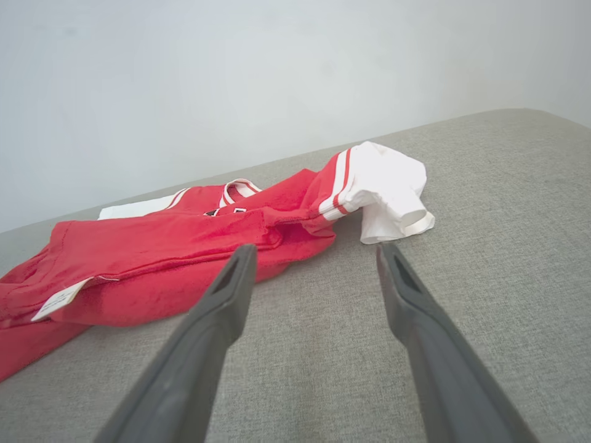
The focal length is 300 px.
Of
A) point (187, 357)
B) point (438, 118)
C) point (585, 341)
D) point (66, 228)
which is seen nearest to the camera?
point (187, 357)

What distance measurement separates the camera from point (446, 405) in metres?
0.056

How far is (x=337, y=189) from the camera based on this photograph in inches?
8.35

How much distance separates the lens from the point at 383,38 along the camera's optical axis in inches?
20.77

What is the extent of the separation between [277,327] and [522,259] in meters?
0.170

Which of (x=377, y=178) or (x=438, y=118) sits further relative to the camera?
(x=438, y=118)

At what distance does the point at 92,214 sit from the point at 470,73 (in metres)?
0.682

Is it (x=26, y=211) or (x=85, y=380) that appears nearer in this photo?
(x=85, y=380)

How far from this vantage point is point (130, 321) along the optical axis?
0.218 metres

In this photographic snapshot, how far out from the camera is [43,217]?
0.703 meters

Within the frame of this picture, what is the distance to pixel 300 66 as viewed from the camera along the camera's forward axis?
55.4cm

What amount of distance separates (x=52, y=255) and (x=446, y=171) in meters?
0.394

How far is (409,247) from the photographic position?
0.218 meters

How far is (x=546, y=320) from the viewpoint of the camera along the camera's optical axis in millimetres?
149

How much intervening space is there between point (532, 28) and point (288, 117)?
0.470m

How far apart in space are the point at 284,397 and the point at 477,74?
0.644m

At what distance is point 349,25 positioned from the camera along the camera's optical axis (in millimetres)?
520

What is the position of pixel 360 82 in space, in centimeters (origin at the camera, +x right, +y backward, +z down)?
(12.1, -56.4, -25.6)

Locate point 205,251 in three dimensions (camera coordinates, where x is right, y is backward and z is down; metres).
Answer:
(-0.065, -0.229, 0.023)

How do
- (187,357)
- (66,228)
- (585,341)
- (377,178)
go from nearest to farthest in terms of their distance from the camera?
1. (187,357)
2. (585,341)
3. (377,178)
4. (66,228)

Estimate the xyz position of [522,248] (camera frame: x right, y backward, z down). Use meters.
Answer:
(0.157, -0.190, 0.018)

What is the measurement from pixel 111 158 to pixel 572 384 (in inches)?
29.31
